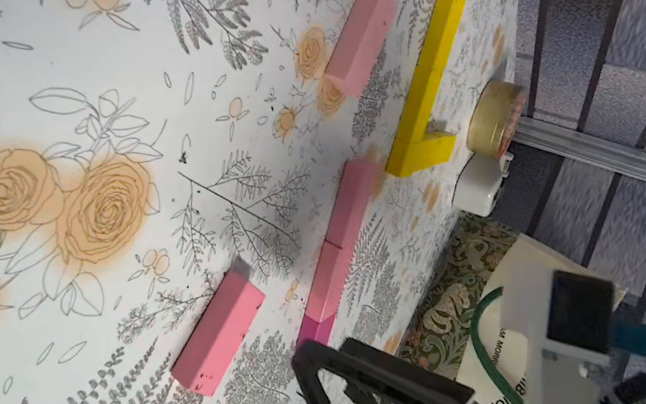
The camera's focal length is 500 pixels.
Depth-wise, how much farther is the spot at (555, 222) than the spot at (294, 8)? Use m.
0.697 m

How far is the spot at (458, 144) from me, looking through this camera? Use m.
0.656 m

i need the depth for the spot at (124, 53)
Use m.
0.167 m

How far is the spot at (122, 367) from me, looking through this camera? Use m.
0.230 m

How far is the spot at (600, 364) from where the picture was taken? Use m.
0.227 m

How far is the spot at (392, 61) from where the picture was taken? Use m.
0.378 m

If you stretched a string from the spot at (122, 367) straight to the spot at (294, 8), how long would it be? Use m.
0.182 m

